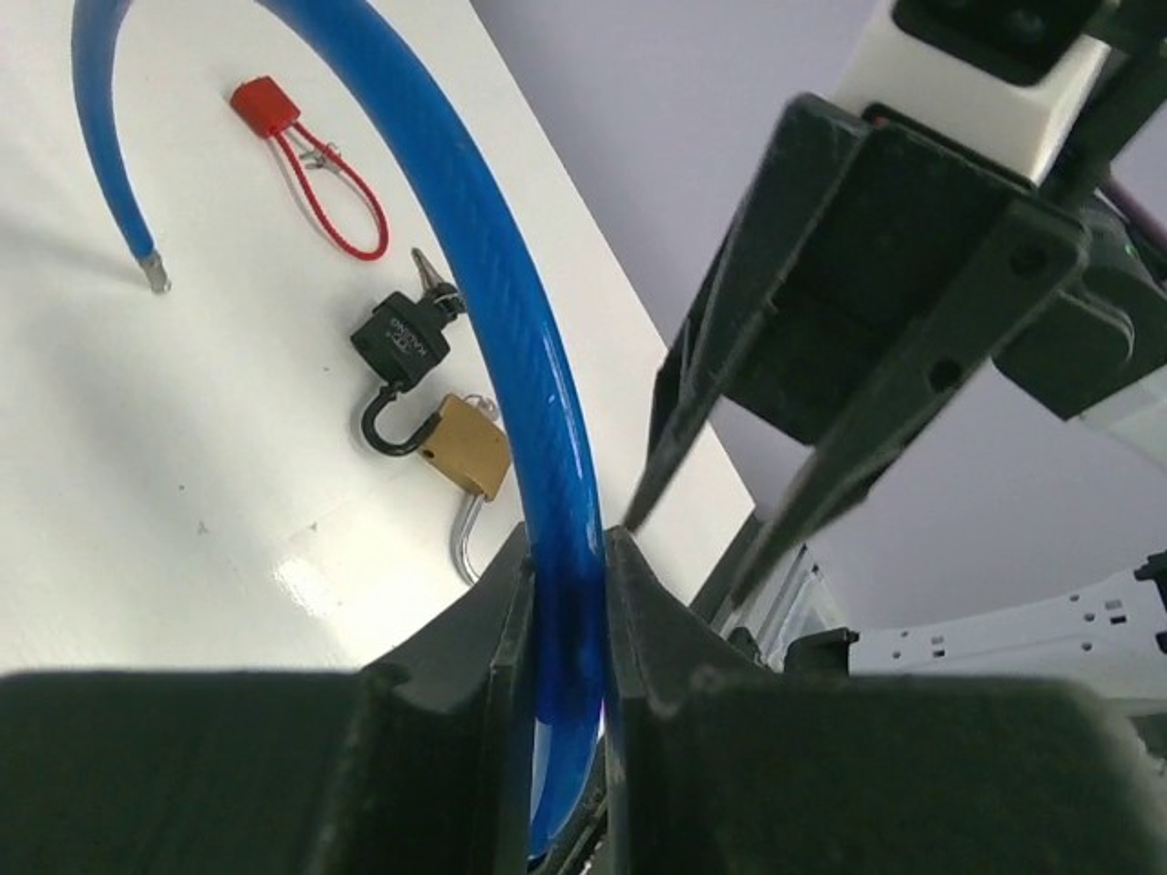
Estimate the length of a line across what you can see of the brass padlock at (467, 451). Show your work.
Physical size ≈ 5.5 cm
Endpoints: (452, 482), (486, 415)
Apparent size = sqrt((486 - 452)^2 + (482 - 415)^2) = 75 px
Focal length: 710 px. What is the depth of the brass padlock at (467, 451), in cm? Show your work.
Depth = focal length * physical size / apparent size = 710 * 5.5 / 75 = 52.1 cm
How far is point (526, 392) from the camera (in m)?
0.104
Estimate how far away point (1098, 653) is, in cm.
40.5
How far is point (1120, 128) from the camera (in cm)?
21.3
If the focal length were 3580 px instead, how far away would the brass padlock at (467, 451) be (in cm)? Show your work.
Depth = focal length * physical size / apparent size = 3580 * 5.5 / 75 = 262.5 cm
